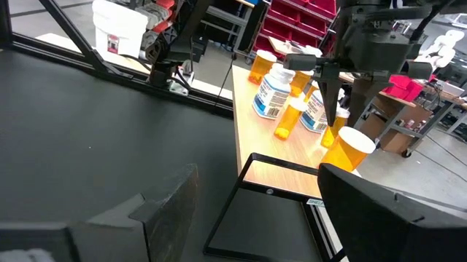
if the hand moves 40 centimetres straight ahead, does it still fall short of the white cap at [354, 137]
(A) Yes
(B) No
(B) No

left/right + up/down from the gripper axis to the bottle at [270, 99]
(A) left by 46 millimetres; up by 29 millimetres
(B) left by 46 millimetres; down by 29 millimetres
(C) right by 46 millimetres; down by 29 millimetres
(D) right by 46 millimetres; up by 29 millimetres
(C) right by 46 millimetres; down by 29 millimetres

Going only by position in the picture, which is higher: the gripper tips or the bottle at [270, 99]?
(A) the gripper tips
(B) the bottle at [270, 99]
(B) the bottle at [270, 99]

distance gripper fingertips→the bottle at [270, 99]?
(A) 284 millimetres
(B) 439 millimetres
(A) 284 millimetres

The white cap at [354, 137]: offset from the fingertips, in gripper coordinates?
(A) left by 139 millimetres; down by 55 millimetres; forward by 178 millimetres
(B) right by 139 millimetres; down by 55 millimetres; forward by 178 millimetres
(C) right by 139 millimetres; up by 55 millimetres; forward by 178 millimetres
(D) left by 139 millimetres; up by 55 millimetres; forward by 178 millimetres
(B) right by 139 millimetres; down by 55 millimetres; forward by 178 millimetres

